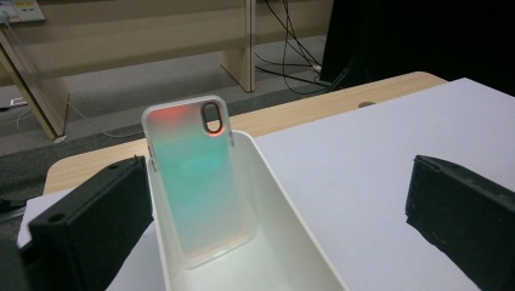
In reality, the phone case is 70 mm wide.
In the real world, the longest dimension of the phone case is about 155 mm.
